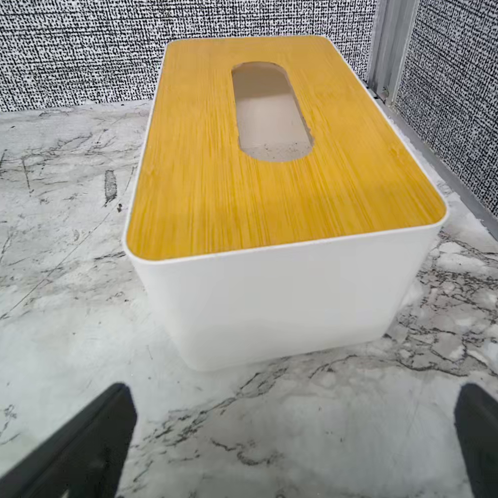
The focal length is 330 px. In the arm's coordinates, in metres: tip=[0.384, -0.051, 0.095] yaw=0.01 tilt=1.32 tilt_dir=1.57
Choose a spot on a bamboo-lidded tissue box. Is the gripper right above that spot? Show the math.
Bamboo-lidded tissue box: at (290, 211)
Where the gripper would land: (294, 489)
Gap right in the image ~ -0.004 m
Gap up in the image ~ 0.065 m
Image right, in the arm's axes = (cos(yaw), sin(yaw)) = (cos(0.01), sin(0.01)) = (1.000, 0.010)
Image up, in the arm's axes = (-sin(yaw), cos(yaw)) = (-0.010, 1.000)
Move = gap right * image right + gap up * image up = -0.004 * (1.000, 0.010) + 0.065 * (-0.010, 1.000) = (-0.005, 0.065) m
Goal = tip + move = (0.384, -0.051) + (-0.005, 0.065) = (0.379, 0.014) m
Distance to move = sqrt((-0.005)**2 + 0.065**2) = 0.065 m
Lined up (within 0.02 m)? 0.065 >= 0.02, so no
